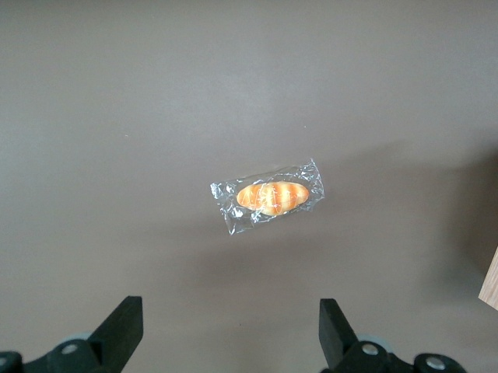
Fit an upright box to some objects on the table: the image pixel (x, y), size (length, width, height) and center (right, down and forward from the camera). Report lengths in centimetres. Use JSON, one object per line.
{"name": "plastic wrapped bread", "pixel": [244, 203], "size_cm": [20.6, 10.2, 2.9], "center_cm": [4.1, 2.2, 57.3]}

